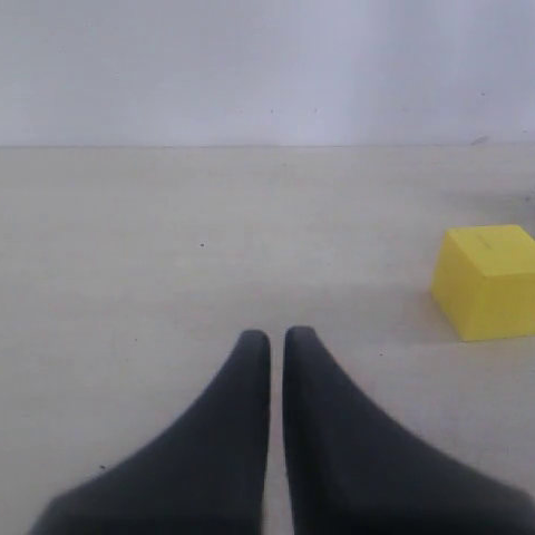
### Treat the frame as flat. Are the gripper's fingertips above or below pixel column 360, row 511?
In the frame, the gripper's fingertips are above pixel column 360, row 511.

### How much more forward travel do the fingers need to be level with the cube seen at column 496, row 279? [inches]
9.1 in more.

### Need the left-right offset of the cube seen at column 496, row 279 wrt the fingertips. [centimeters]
About 14.3 cm to the right.

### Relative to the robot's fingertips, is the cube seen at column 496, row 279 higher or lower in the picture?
In the picture, the cube seen at column 496, row 279 appears higher than the robot's fingertips.

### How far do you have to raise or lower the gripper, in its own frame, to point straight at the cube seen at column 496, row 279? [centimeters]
The gripper should go 7.8 cm down.

